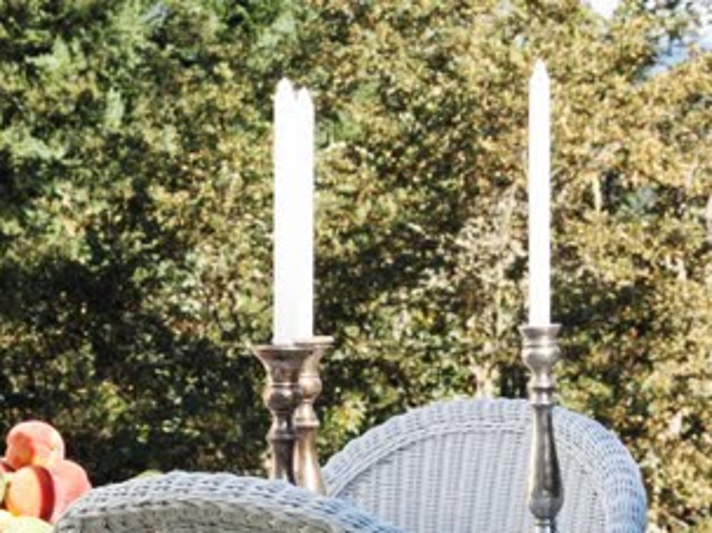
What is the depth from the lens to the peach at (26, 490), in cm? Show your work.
Edge pixels: (30, 465), (30, 518)
Actual size across the line of sight ≈ 7.0 cm
Size in the image = 518 − 465 = 53 px
Focal length ≈ 5250 px
Depth = focal length × actual size ÷ size in the image = 5250 × 7.0 ÷ 53 = 693.4 cm
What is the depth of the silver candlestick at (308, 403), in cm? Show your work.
Edge pixels: (316, 335), (306, 489)
Actual size across the line of sight ≈ 17.7 cm
Size in the image = √((316 − 306)² + (489 − 335)²) = 154 px
Depth = focal length × actual size ÷ size in the image = 5250 × 17.7 ÷ 154 = 603.4 cm
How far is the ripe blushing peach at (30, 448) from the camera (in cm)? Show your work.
Edge pixels: (5, 445), (65, 445)
Actual size across the line of sight ≈ 7.9 cm
Size in the image = 65 − 5 = 60 px
Depth = focal length × actual size ÷ size in the image = 5250 × 7.9 ÷ 60 = 691.2 cm
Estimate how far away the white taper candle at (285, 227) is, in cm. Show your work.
Edge pixels: (287, 78), (284, 344)
Actual size across the line of sight ≈ 28.5 cm
Size in the image = √((287 − 284)² + (344 − 78)²) = 266 px
Depth = focal length × actual size ÷ size in the image = 5250 × 28.5 ÷ 266 = 562.5 cm
